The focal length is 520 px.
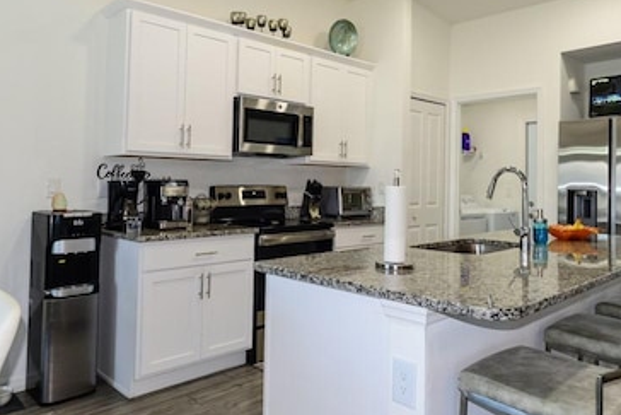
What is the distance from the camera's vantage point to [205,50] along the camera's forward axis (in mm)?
3489

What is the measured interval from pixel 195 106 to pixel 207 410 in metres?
1.92

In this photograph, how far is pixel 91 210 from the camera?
314cm

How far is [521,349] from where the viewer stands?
1753 mm

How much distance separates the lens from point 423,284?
5.17 feet

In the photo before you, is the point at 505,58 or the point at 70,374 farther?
the point at 505,58

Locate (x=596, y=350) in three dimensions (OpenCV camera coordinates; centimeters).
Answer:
(103, 52, 196)

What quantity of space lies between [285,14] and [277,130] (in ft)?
3.77

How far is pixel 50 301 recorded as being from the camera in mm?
2739

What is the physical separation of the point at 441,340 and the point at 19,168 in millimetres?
2634

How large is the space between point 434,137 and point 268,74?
199 centimetres

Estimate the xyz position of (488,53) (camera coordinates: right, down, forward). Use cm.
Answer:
(166, -144, 514)

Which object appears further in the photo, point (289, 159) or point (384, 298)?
point (289, 159)

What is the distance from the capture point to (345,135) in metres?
4.53

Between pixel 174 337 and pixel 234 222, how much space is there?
108cm

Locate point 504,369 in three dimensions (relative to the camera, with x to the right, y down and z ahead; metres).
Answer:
(0.57, 0.48, 1.56)

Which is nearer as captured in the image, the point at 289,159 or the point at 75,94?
the point at 75,94

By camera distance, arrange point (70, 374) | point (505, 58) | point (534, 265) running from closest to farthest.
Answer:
1. point (534, 265)
2. point (70, 374)
3. point (505, 58)

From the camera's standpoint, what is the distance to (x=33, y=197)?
3.03 meters

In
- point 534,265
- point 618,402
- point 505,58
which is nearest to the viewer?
point 618,402

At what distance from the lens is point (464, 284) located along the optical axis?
1585mm

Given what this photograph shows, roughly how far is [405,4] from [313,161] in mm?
1566

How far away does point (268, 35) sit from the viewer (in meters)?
3.94
